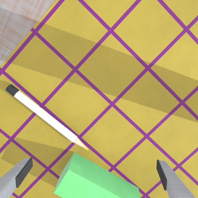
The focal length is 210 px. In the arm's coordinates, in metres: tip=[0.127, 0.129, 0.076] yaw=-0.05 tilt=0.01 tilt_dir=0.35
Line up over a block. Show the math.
Block: pixel (91, 182)
Spot straight below the gripper: (101, 110)
Offset right in the picture ≈ -0.009 m
Offset up in the picture ≈ -0.070 m
Picture right, in the arm's axes = (cos(yaw), sin(yaw)) = (cos(-0.05), sin(-0.05)) = (0.999, -0.050)
Picture up, in the arm's axes = (-sin(yaw), cos(yaw)) = (0.050, 0.999)
Move = offset right × picture right + offset up × picture up = -0.009 × (0.999, -0.050) + (-0.070) × (0.050, 0.999) = (-0.012, -0.069) m
Goal = tip + move = (0.127, 0.129) + (-0.012, -0.069) = (0.115, 0.060) m
Length of the move = √((-0.012)² + (-0.069)²) = 0.070 m
Lined up already (within 0.02 m)? 0.070 ≥ 0.02, so no
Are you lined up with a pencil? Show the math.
Pencil: pixel (44, 115)
Spot straight below the gripper: (101, 110)
Offset right in the picture ≈ -0.066 m
Offset up in the picture ≈ -0.004 m
Picture right, in the arm's axes = (cos(yaw), sin(yaw)) = (cos(-0.05), sin(-0.05)) = (0.999, -0.050)
Picture up, in the arm's axes = (-sin(yaw), cos(yaw)) = (0.050, 0.999)
Move = offset right × picture right + offset up × picture up = -0.066 × (0.999, -0.050) + (-0.004) × (0.050, 0.999) = (-0.066, -0.001) m
Goal = tip + move = (0.127, 0.129) + (-0.066, -0.001) = (0.061, 0.128) m
Length of the move = √((-0.066)² + (-0.001)²) = 0.066 m
Lined up (within 0.02 m)? 0.066 ≥ 0.02, so no
